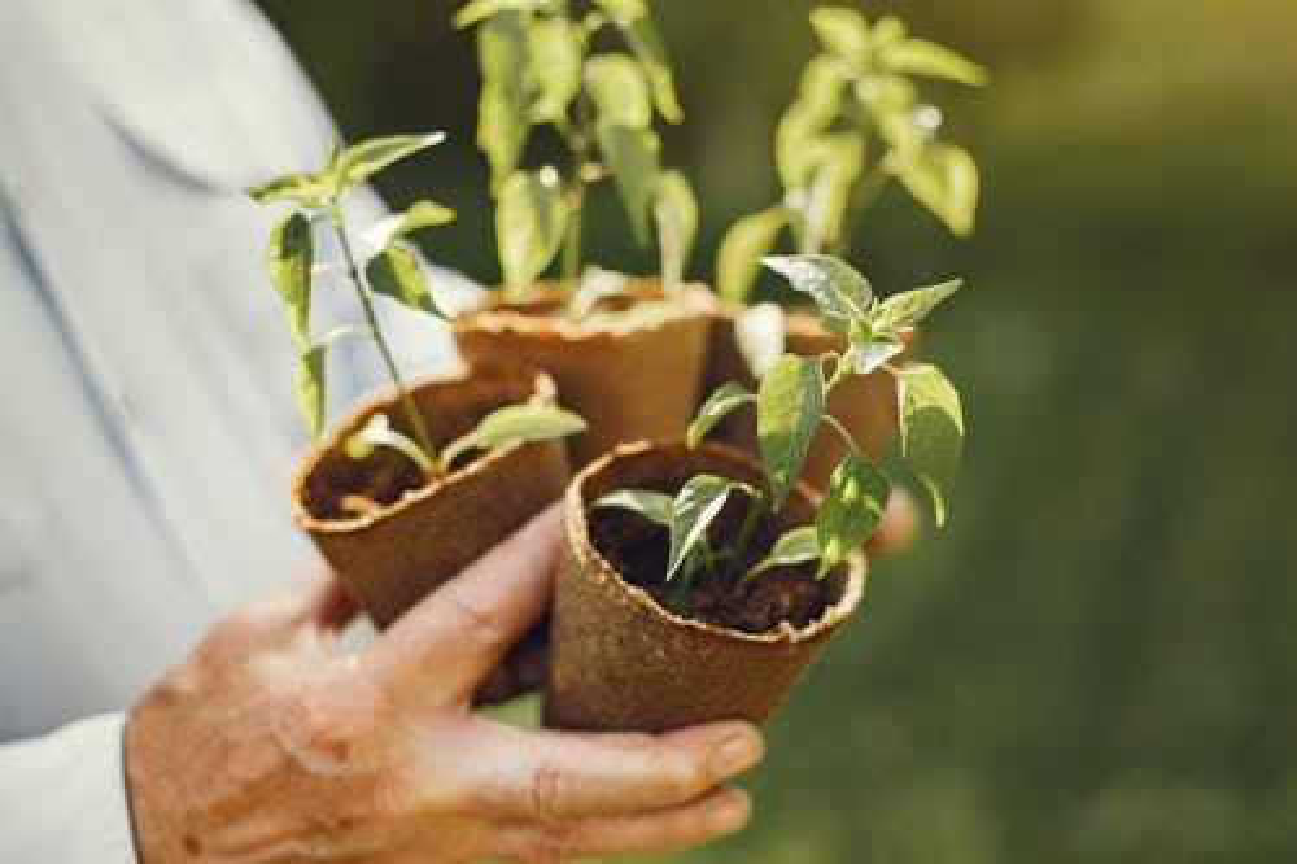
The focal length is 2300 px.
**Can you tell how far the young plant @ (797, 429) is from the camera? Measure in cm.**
50.3 centimetres

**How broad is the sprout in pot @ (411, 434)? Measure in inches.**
2.5 inches

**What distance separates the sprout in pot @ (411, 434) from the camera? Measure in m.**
0.629 metres

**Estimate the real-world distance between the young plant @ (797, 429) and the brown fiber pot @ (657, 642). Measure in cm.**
8.3 centimetres

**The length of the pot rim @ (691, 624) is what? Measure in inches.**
3.0 inches

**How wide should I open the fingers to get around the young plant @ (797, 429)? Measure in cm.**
5.7 centimetres

